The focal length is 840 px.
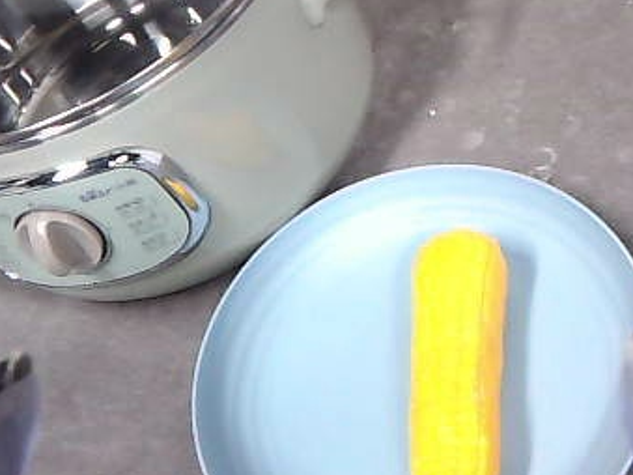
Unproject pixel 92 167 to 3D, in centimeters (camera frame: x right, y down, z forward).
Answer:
(-9.5, -3.0, 35.7)

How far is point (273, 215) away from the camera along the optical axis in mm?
417

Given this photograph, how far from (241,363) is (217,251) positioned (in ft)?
0.183

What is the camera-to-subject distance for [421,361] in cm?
33.7

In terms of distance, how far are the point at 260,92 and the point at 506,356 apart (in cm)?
15.9

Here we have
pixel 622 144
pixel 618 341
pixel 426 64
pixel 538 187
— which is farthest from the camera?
pixel 426 64

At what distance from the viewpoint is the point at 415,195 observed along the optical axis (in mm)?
418

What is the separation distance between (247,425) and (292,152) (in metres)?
0.129

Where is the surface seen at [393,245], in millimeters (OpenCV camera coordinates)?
(38, 4, 418)

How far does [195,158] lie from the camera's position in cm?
37.3

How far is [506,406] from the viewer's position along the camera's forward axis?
0.350 metres

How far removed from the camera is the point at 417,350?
34.2 cm

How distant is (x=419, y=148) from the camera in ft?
1.509

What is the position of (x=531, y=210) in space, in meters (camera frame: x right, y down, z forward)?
(0.100, -0.013, 0.391)

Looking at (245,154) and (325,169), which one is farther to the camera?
(325,169)

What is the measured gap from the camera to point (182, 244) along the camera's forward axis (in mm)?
390

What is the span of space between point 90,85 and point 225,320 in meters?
0.201

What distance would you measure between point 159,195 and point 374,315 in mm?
115

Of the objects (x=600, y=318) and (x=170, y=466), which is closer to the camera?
(x=600, y=318)

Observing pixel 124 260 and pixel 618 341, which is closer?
pixel 618 341

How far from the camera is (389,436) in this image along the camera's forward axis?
14.16 inches

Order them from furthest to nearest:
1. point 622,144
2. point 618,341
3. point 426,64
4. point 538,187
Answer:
point 426,64 → point 622,144 → point 538,187 → point 618,341

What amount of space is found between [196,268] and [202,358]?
0.161ft
